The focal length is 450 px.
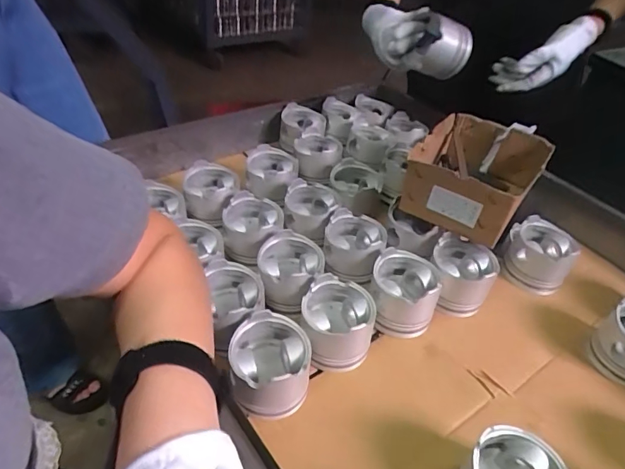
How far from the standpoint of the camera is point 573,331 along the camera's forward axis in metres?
0.68

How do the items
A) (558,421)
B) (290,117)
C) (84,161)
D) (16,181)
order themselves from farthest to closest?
(290,117) → (558,421) → (84,161) → (16,181)

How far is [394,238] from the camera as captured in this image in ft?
2.39

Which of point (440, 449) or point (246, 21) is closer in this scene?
point (440, 449)

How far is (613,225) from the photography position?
0.80 meters

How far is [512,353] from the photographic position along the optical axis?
24.62 inches

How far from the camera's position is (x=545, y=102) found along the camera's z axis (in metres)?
0.99

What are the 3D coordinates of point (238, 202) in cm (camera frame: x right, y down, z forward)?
(-11.6, -5.0, 72.0)

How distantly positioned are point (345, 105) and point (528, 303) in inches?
22.75

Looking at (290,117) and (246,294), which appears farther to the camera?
(290,117)

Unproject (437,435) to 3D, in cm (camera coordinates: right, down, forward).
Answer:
(14.4, 23.1, 52.4)

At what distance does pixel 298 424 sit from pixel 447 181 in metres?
0.37

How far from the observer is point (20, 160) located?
223 millimetres

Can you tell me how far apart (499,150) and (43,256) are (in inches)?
28.55

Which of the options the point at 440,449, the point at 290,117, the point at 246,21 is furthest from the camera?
the point at 246,21

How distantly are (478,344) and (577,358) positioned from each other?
0.15m

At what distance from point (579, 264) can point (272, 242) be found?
54.1cm

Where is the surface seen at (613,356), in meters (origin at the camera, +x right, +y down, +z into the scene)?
(0.402, 0.162, 0.607)

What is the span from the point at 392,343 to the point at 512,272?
254mm

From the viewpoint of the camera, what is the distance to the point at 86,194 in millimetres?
271

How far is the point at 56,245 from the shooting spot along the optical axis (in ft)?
0.86

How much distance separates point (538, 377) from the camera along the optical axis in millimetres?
606

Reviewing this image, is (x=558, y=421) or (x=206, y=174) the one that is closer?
(x=558, y=421)
